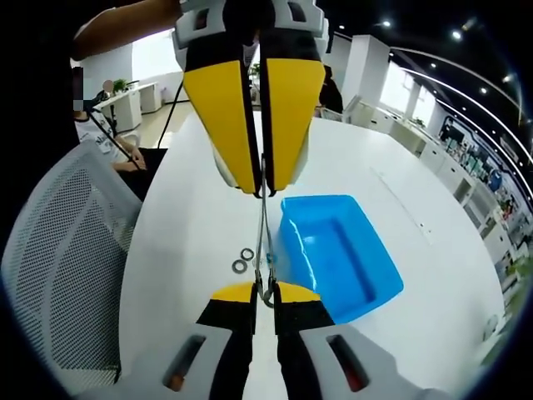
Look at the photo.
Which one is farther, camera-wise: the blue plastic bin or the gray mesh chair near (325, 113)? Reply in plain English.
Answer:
My answer is the gray mesh chair.
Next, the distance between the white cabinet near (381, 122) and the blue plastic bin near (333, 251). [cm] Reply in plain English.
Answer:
Looks like 342.4 cm.
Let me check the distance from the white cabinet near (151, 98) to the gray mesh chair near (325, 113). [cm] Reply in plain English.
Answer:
That's roughly 363.6 cm.
